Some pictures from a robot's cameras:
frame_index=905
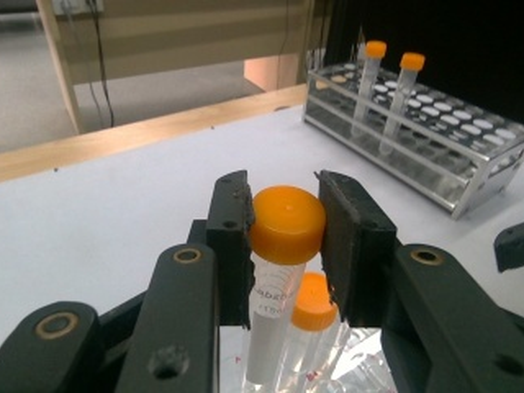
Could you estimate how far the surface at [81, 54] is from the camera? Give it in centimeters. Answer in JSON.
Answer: {"value_cm": 136.5}
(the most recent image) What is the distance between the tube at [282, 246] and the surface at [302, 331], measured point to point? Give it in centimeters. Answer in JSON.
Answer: {"value_cm": 5.1}
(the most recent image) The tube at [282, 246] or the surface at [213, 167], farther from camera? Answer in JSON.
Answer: {"value": "surface at [213, 167]"}
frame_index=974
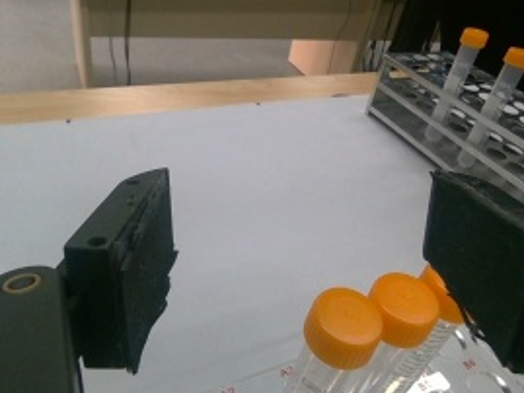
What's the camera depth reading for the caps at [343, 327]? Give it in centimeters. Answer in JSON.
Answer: {"value_cm": 11.6}
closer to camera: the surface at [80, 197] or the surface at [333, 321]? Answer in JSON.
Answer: {"value": "surface at [333, 321]"}
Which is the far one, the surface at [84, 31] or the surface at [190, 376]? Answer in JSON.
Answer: {"value": "surface at [84, 31]"}
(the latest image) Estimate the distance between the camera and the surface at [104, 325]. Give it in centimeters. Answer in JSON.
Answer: {"value_cm": 7.1}
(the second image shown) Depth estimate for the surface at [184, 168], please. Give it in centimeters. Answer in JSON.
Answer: {"value_cm": 36.5}
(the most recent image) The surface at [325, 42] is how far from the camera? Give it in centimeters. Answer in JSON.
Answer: {"value_cm": 204.0}
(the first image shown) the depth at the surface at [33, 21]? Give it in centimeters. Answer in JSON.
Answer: {"value_cm": 344.1}
